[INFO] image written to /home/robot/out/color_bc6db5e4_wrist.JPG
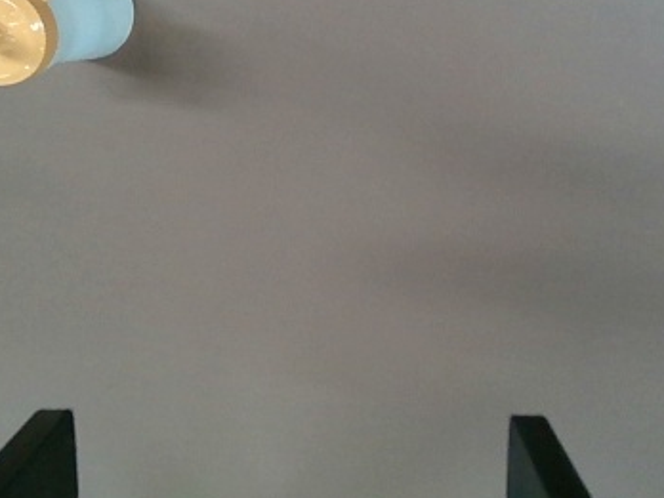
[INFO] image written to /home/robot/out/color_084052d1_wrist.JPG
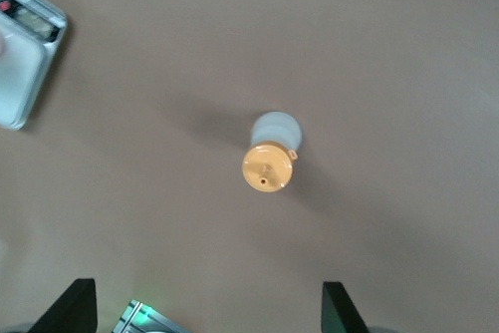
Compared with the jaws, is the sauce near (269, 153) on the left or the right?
right

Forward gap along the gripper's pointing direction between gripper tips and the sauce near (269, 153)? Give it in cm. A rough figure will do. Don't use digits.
twenty-five centimetres

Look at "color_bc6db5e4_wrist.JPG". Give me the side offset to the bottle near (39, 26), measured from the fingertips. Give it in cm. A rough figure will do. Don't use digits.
fifteen centimetres to the left

